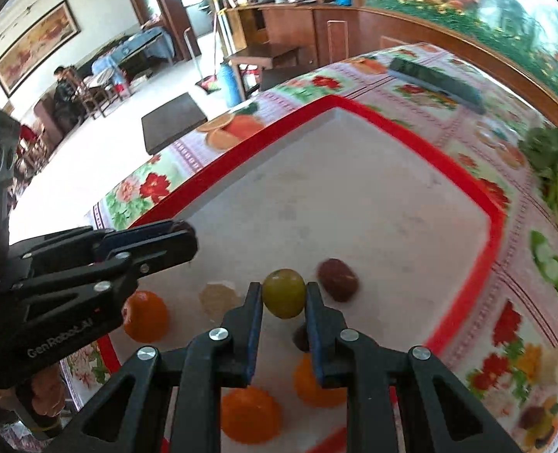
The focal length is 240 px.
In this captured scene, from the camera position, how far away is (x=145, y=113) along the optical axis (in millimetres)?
1940

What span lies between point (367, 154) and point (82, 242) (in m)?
0.235

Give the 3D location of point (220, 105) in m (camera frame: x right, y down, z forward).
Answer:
(-0.453, -0.942, 1.651)

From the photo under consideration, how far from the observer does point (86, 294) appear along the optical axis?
6.5 centimetres

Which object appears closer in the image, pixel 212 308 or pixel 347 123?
pixel 212 308

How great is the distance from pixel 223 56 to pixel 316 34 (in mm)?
996

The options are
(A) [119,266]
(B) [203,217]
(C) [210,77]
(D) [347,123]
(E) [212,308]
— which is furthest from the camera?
(C) [210,77]

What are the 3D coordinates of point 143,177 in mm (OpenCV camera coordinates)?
(-146, -53, 223)

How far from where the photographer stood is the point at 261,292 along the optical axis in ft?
0.368

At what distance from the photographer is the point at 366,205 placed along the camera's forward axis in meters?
0.174

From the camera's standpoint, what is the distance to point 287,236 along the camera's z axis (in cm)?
17.1

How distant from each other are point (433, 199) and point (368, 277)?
92 mm

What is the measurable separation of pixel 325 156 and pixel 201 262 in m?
0.139

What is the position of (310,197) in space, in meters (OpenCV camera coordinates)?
(0.024, -0.022, 0.185)

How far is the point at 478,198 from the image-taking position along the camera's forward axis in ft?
0.469

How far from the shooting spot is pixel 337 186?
7.36 inches

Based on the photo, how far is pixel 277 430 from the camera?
3.68 inches

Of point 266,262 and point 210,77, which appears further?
point 210,77

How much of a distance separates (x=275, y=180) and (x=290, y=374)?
0.149 m

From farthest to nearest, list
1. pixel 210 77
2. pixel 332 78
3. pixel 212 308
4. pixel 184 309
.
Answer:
1. pixel 210 77
2. pixel 332 78
3. pixel 184 309
4. pixel 212 308

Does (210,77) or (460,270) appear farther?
(210,77)

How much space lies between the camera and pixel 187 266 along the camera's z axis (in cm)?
17.1

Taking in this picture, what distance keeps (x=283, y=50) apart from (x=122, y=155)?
147.9 centimetres
